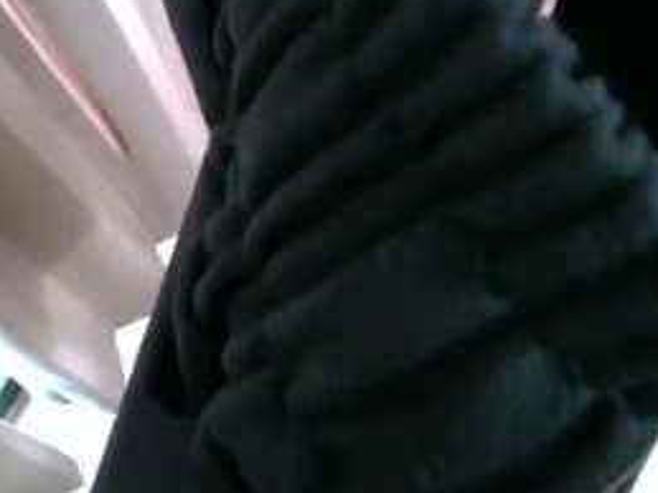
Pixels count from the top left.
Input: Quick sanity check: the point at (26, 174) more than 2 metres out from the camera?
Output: no
